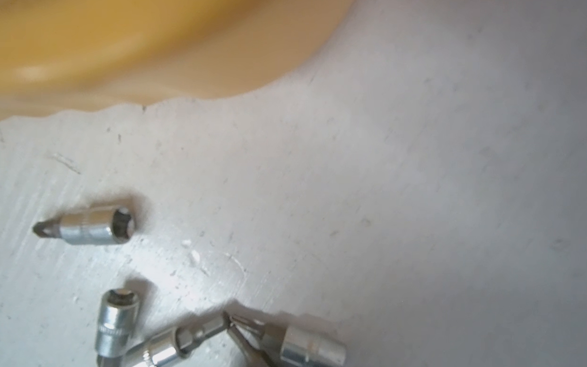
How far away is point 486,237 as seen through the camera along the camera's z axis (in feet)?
0.309

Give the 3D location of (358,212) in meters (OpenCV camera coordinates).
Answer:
(0.018, 0.008, 0.093)

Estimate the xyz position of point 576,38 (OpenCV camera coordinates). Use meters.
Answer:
(0.068, -0.033, 0.091)

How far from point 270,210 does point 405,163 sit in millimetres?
39

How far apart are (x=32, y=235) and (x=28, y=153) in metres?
0.025

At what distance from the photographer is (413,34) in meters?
0.091

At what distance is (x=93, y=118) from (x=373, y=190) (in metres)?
0.084

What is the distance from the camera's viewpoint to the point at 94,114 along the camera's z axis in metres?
0.089

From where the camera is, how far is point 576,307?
0.312 feet

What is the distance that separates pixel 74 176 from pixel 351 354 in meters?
0.099

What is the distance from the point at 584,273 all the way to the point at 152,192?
0.121m

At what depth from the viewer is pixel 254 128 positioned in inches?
3.55

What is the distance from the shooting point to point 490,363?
9.5 cm

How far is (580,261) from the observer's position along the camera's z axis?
9.4 cm

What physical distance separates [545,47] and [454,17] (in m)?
0.023

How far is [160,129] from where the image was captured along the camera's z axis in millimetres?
89

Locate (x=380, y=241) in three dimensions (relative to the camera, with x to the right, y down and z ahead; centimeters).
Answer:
(2.4, 1.6, 9.4)

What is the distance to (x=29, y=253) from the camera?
93 mm
